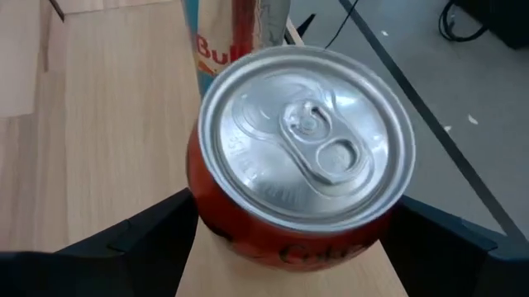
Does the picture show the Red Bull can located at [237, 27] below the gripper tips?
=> no
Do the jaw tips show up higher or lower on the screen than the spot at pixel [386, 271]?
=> higher
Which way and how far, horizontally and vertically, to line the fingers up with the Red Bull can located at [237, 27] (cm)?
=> left 2.2, up 6.5
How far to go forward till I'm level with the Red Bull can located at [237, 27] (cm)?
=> 3.6
